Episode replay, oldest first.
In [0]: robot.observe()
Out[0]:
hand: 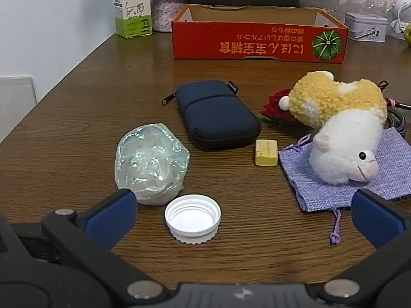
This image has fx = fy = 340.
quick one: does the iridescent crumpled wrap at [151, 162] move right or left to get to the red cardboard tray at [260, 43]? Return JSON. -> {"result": "right"}
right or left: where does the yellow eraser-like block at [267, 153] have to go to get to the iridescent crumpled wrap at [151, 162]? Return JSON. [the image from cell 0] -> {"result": "left"}
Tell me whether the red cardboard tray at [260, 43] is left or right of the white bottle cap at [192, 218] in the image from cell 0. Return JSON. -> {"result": "right"}
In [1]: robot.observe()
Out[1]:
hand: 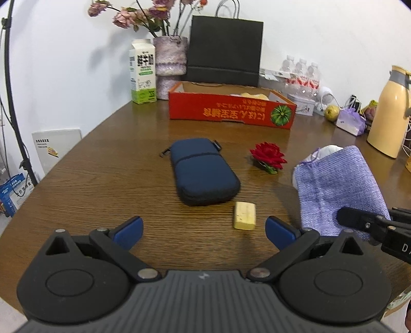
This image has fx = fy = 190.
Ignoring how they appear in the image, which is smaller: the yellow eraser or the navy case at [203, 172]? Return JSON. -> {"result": "yellow eraser"}
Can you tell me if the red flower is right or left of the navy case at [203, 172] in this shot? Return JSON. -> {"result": "right"}
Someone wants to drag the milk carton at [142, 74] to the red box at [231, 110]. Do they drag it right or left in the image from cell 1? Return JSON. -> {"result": "right"}
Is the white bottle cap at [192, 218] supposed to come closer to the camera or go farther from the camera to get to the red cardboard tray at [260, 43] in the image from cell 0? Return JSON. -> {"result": "farther"}
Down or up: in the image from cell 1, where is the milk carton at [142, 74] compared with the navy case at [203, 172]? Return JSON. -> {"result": "up"}
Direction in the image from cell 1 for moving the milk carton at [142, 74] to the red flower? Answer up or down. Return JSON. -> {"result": "down"}
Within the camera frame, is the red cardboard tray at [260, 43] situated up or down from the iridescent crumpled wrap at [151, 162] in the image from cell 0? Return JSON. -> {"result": "up"}
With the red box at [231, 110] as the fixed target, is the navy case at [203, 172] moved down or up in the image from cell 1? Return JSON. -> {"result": "up"}
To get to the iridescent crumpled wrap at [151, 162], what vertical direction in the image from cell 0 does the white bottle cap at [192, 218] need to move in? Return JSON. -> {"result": "up"}
